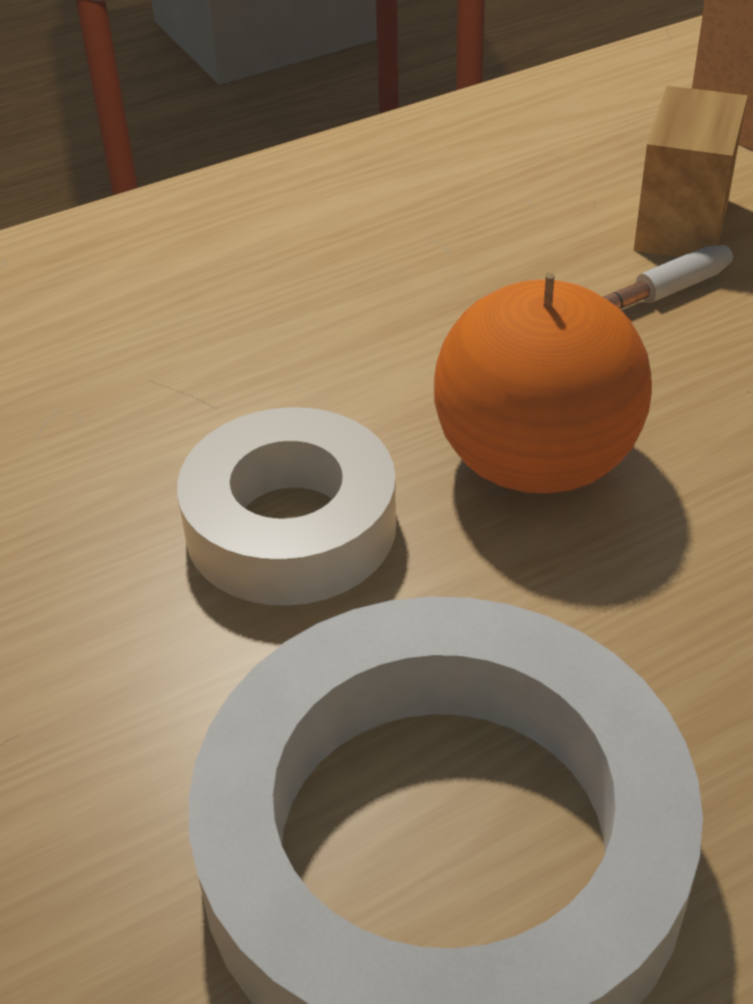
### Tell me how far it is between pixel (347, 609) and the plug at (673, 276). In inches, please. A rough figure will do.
Roughly 7 in.

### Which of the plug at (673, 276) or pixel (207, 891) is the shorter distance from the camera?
Pixel (207, 891) is in front.

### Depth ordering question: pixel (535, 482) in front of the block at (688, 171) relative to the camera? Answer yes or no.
Yes

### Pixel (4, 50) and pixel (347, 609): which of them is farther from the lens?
I'd go with pixel (4, 50).

